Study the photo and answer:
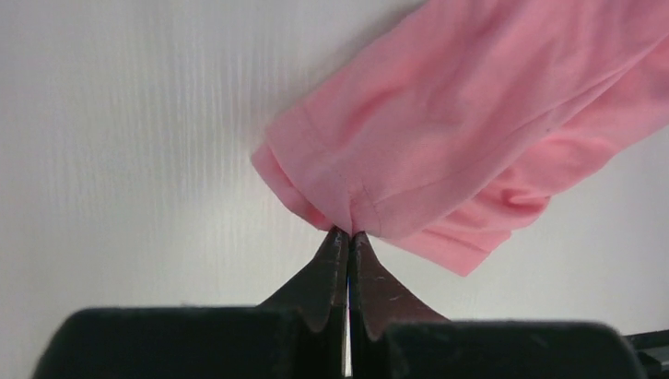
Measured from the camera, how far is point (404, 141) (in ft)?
0.69

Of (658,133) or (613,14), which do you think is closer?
(613,14)

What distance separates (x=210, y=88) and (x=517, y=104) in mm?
164

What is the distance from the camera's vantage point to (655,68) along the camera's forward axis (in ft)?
0.77

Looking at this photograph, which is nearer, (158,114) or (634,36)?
(158,114)

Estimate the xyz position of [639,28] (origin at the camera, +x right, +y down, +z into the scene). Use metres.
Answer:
(0.174, -0.092, 0.220)

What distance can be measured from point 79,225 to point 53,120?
53 millimetres

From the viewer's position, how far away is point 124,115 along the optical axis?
0.633ft

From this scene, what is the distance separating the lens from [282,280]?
0.24 meters

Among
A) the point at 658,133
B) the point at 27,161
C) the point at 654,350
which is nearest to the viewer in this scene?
the point at 27,161

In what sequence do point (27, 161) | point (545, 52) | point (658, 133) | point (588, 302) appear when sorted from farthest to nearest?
point (588, 302), point (658, 133), point (545, 52), point (27, 161)

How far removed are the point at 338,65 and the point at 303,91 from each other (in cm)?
2.4

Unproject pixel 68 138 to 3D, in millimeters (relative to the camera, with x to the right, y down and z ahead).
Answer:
(-126, -24, 190)

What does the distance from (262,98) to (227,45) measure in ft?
0.10

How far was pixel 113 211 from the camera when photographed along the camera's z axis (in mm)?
206

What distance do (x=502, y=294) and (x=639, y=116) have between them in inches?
5.95

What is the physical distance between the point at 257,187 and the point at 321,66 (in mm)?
74

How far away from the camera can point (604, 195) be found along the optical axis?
294 mm

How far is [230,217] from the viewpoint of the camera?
0.22 m

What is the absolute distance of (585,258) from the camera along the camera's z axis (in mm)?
310

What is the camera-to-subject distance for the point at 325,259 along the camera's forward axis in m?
0.11

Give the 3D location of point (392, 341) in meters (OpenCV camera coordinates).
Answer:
(0.005, 0.012, 0.032)
